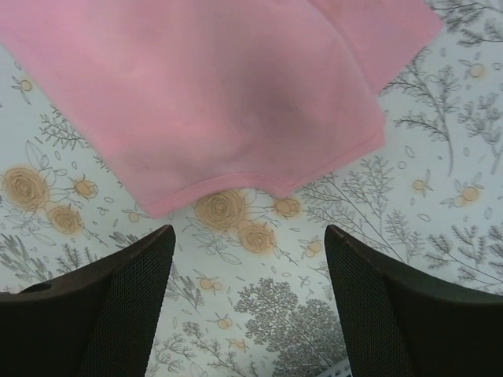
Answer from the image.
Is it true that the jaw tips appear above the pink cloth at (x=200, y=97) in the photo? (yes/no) No.
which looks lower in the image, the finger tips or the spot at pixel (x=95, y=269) The spot at pixel (x=95, y=269).
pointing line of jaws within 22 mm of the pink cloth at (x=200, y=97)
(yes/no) No.
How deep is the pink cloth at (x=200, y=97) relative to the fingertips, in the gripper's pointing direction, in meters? 0.124
